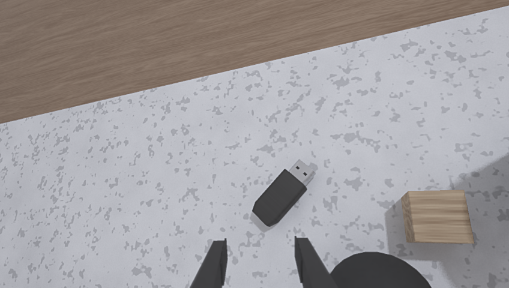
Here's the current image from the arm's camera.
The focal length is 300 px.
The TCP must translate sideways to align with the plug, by 0.017m to the right.
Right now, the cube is 0.101m from the gripper tips.
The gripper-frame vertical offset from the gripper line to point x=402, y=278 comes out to 0.022m down.
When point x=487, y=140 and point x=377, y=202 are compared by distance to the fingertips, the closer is point x=377, y=202.
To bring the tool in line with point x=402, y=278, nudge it right.
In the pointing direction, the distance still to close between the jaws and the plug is 0.078m.
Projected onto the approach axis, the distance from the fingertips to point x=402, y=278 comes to 0.010m.
